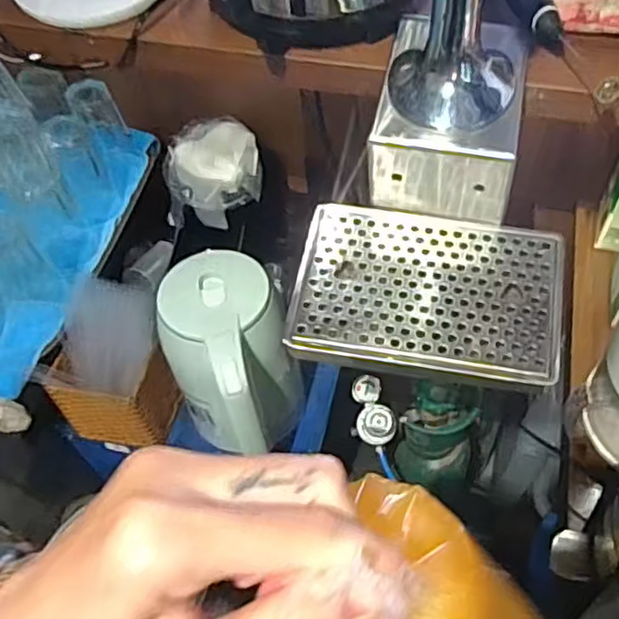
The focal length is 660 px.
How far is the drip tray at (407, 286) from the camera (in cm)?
60.3
